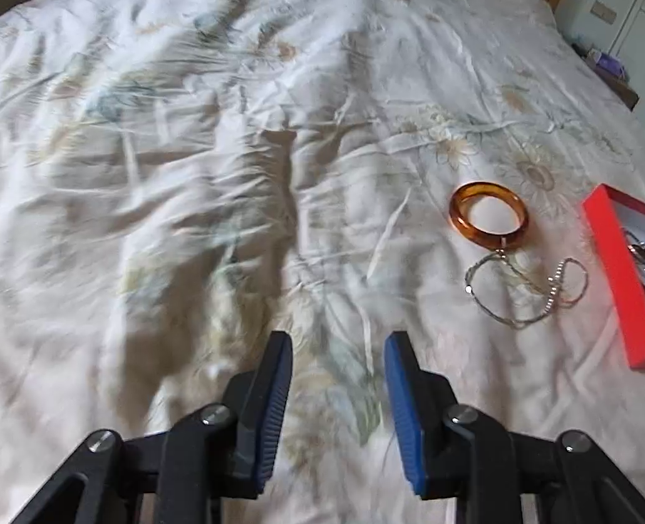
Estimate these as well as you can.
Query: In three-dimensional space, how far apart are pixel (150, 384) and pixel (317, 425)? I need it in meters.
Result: About 0.096 meters.
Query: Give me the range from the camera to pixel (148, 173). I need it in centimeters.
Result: Pixel (148, 173) sits about 27.5 centimeters away.
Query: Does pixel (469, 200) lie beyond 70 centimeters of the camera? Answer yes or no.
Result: no
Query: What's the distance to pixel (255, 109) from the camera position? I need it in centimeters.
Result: 34.0 centimeters, roughly.
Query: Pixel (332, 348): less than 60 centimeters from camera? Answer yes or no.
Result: yes
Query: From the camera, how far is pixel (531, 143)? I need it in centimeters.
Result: 42.3 centimeters or so.
